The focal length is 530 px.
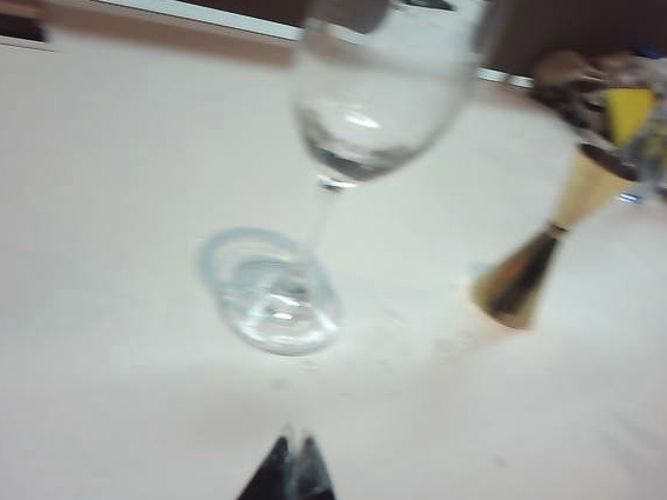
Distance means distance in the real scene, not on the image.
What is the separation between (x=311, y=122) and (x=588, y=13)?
0.820 m

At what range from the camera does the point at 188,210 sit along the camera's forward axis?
0.357 metres

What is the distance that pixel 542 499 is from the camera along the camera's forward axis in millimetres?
268

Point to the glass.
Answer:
(371, 101)

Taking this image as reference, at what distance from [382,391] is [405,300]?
0.083 m

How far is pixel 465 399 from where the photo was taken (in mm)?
304

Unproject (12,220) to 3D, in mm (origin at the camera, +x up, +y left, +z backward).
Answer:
(16, 176, -298)

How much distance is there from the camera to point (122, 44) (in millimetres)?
534

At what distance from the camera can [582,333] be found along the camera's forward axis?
0.396 m

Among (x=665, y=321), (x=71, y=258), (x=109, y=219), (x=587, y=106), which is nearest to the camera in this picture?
(x=71, y=258)

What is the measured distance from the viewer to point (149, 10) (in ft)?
2.055

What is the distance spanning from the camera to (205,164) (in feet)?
1.340

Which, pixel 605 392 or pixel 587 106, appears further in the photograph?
pixel 587 106

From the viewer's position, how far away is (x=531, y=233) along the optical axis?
50.1 centimetres

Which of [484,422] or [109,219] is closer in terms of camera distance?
[484,422]

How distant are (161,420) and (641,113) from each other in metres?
0.821

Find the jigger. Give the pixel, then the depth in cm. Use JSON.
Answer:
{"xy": [542, 260], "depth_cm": 36.3}

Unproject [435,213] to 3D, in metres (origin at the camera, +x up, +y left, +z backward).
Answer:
(0.032, -0.091, -0.471)

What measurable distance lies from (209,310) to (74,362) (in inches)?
2.82
